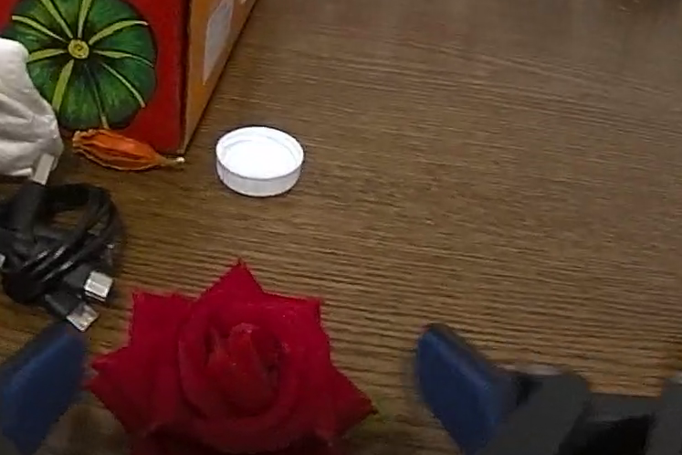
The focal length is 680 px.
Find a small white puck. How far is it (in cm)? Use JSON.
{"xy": [259, 163], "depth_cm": 23.1}
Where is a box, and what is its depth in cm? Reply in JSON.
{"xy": [122, 31], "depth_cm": 21.5}
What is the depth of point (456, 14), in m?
0.38
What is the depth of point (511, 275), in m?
0.21
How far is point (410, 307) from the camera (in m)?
0.20
